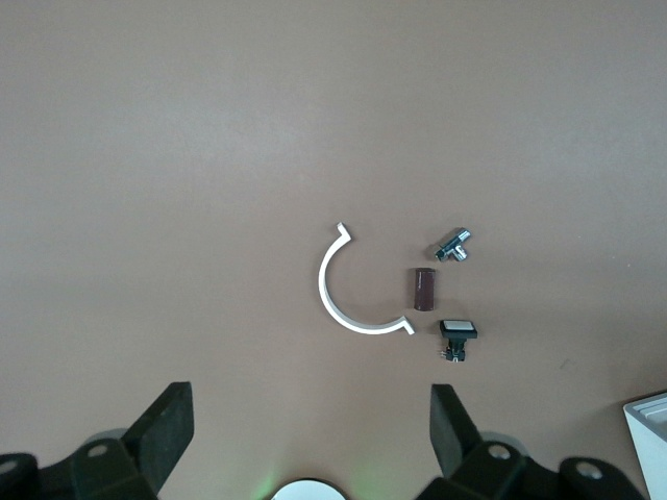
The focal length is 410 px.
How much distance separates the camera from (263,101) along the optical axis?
1.940ft

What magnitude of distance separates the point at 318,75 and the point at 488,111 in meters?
0.249

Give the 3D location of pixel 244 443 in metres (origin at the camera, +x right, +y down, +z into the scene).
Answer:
(-0.158, 0.323, 0.687)

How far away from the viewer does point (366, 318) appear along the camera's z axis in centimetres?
63.6

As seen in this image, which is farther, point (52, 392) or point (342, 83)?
point (52, 392)

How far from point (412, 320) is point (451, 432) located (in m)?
0.517

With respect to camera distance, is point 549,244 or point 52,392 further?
point 52,392

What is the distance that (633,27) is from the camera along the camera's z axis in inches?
21.36

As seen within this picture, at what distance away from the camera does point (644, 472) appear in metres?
0.629

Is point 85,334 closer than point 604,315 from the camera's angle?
No

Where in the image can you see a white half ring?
(332,311)

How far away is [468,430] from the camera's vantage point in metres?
0.118

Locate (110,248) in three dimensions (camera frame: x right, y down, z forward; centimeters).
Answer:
(-36.3, -1.0, 64.5)

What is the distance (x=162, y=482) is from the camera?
0.129m

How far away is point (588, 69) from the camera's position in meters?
0.554

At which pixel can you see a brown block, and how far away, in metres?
[421, 288], 0.600 metres

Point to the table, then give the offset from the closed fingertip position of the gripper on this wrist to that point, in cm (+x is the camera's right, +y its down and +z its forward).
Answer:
(313, 427), offset (-2.9, 22.8, 50.9)

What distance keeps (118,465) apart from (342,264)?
530 millimetres

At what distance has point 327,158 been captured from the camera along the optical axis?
0.599 metres

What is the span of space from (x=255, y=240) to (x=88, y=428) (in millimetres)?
459
